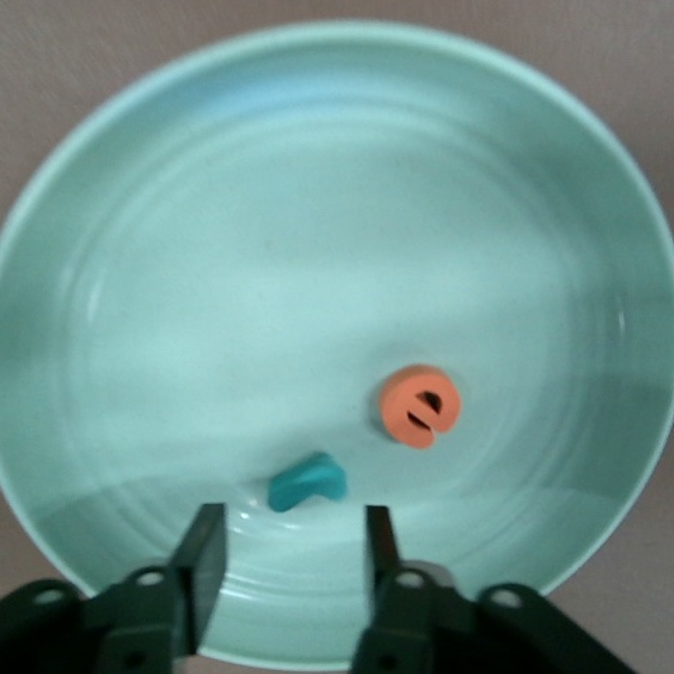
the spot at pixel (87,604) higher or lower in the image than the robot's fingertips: Lower.
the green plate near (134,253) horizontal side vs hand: Left.
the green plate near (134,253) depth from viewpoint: 150mm.
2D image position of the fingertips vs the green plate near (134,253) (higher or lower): Lower.
